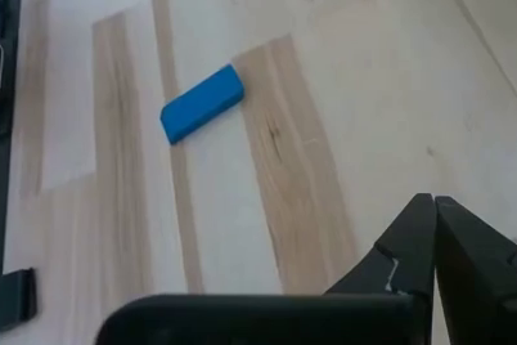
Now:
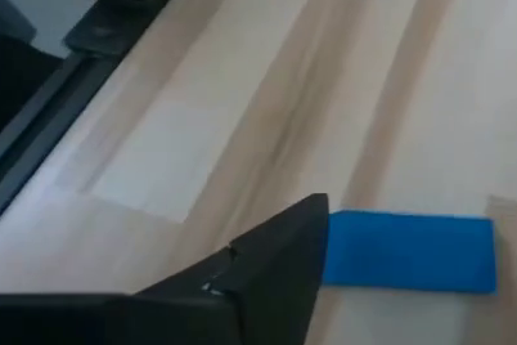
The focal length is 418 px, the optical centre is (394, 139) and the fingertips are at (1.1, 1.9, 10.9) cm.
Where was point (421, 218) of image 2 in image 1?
[199, 84]
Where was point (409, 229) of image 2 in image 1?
[196, 92]
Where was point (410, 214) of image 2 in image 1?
[193, 85]
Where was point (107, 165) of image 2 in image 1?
[40, 176]
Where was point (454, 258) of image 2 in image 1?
[222, 91]
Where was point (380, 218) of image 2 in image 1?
[183, 97]
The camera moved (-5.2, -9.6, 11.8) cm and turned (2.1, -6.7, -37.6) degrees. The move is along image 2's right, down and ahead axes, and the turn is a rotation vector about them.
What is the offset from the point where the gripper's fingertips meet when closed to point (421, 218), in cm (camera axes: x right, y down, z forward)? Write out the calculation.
Same point in image 1: (199, 84)
Lens distortion: small
Corrected for the turn = (199, 84) rotated by (-2.1, 6.7, 37.6) degrees = (318, 13)
Disparity in y = 13 − 218 = -205 px
Pixels from centre = 13 − 139 = -126 px
Depth = (focal length × move down − pixels from centre × move ahead) ÷ disparity = (418 × (-9.6) − (-126) × 11.8) ÷ (-205) = (-4012.8 − (-1486.8)) ÷ (-205) = -2526 ÷ (-205) = 12.3 cm
Right of the camera = (x − centre x) × depth ÷ focal length = (421 − 394) × 12.3 ÷ 418 = 0.8 cm
Down from the camera = (y − centre y) × depth ÷ focal length = (218 − 139) × 12.3 ÷ 418 = 2.3 cm
From the fingertips = (right, down, depth) − fingertips = (0.8, 2.3, 12.3) − (1.1, 1.9, 10.9) = (-0.3, 0.4, 1.4) cm
Would closing now pinch that exact spot? maybe
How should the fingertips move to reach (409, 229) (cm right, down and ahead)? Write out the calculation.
Same point in image 1: (196, 92)
Lens distortion: small
Corrected for the turn = (196, 92) rotated by (-2.1, 6.7, 37.6) degrees = (312, 17)
Disparity in y = 17 − 229 = -212 px
Pixels from centre = 17 − 139 = -122 px
Depth = (focal length × move down − pixels from centre × move ahead) ÷ disparity = (418 × (-9.6) − (-122) × 11.8) ÷ (-212) = (-4012.8 − (-1439.6)) ÷ (-212) = -2573.2 ÷ (-212) = 12.1 cm
Right of the camera = (x − centre x) × depth ÷ focal length = (409 − 394) × 12.1 ÷ 418 = 0.4 cm
Down from the camera = (y − centre y) × depth ÷ focal length = (229 − 139) × 12.1 ÷ 418 = 2.6 cm
From the fingertips = (right, down, depth) − fingertips = (0.4, 2.6, 12.1) − (1.1, 1.9, 10.9) = (-0.7, 0.7, 1.2) cm
Would closing now pinch that exact spot? maybe
